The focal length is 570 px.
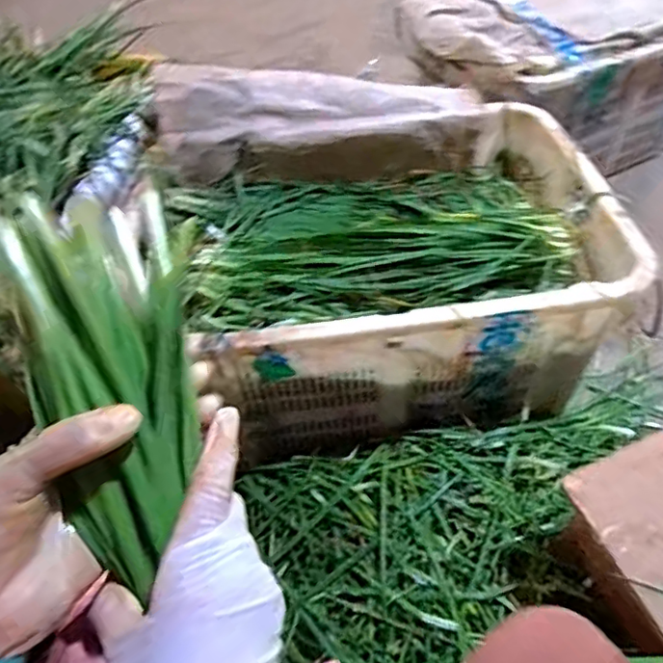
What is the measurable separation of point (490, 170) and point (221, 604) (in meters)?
0.923

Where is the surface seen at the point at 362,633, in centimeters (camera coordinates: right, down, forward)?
(4.2, 36.0, 72.0)

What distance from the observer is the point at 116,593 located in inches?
10.92

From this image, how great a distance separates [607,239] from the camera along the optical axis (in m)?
0.740

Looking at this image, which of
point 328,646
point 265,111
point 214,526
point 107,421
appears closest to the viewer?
point 107,421

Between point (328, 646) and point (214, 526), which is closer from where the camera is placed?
point (214, 526)

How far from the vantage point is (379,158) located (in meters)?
1.001

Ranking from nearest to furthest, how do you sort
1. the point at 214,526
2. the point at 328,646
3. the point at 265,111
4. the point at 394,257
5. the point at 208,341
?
1. the point at 214,526
2. the point at 208,341
3. the point at 328,646
4. the point at 394,257
5. the point at 265,111

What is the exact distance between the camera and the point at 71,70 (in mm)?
1130

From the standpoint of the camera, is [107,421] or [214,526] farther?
[214,526]

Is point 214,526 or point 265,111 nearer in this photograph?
point 214,526

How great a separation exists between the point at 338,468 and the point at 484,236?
0.390 m

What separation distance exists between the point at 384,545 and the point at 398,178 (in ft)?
2.029

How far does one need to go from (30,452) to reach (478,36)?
3.457 feet

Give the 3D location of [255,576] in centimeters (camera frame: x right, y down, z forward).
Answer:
(-3.3, 10.9, 27.2)

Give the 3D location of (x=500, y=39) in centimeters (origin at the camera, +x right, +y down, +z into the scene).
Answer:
(32.0, -55.2, 101.8)

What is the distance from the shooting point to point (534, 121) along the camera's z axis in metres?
0.950

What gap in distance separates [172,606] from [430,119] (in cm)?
87.4

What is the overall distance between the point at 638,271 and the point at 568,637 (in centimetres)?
44.7

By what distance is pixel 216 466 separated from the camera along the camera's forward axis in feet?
0.932

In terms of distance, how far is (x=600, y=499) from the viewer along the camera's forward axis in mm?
603

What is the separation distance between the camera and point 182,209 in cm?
94.8

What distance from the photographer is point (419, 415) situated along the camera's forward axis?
2.785 feet
